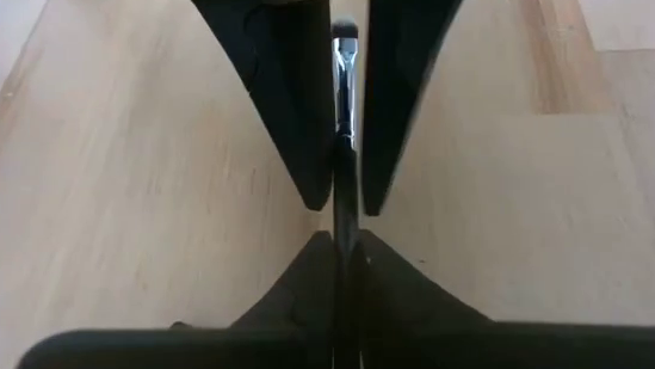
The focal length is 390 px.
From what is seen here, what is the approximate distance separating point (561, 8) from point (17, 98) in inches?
8.18

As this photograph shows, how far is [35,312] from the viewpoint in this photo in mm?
110

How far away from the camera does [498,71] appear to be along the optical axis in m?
0.132

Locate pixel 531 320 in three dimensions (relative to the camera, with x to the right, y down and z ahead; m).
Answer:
(0.052, 0.035, 0.103)

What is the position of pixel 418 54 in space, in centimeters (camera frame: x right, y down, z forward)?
(1.8, -2.6, 7.9)

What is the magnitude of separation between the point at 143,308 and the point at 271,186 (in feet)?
0.169

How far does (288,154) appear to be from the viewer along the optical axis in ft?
0.317

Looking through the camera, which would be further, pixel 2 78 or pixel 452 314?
pixel 2 78

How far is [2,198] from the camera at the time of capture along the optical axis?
0.127m

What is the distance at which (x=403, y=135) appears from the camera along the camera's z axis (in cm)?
9.1

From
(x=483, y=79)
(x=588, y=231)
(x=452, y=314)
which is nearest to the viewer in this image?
(x=452, y=314)

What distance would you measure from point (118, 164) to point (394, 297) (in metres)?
0.107

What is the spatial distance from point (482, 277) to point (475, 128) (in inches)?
1.83

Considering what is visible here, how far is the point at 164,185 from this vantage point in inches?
4.89

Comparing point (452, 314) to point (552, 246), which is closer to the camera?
point (452, 314)

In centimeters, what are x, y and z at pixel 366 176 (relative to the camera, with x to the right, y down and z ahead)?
(1.0, -0.2, 10.0)

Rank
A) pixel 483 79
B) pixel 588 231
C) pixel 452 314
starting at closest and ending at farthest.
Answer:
1. pixel 452 314
2. pixel 588 231
3. pixel 483 79

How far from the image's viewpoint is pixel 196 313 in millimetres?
107

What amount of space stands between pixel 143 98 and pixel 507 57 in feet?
0.426

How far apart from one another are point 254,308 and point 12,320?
9.7 cm

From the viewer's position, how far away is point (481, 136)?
0.403 feet

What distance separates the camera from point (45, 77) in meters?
0.149
